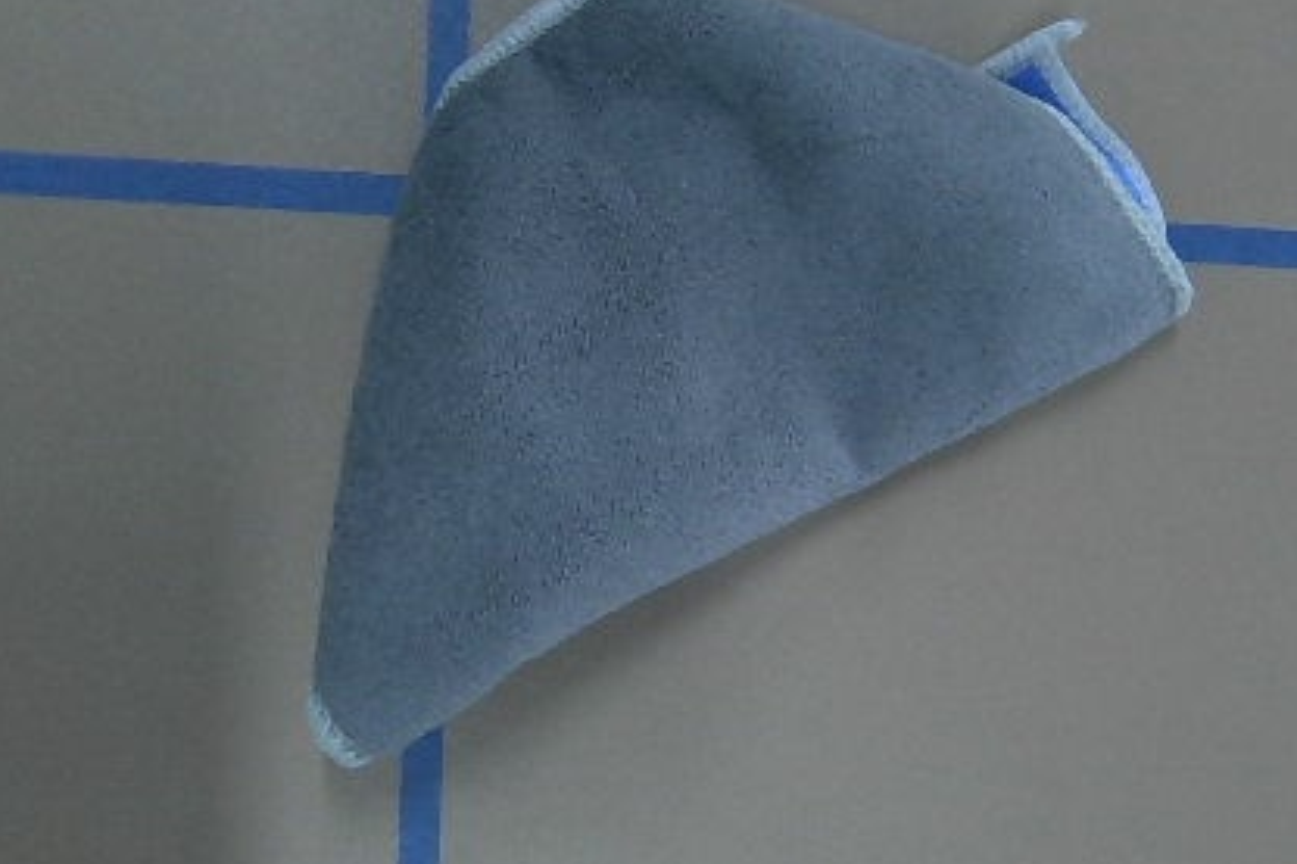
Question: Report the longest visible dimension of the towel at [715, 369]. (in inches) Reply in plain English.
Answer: In real life, the towel at [715, 369] is about 8 inches long.

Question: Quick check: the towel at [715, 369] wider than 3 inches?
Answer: Yes.

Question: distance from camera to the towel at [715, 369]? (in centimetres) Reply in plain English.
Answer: Looking through the camera, the towel at [715, 369] is about 35 centimetres away.

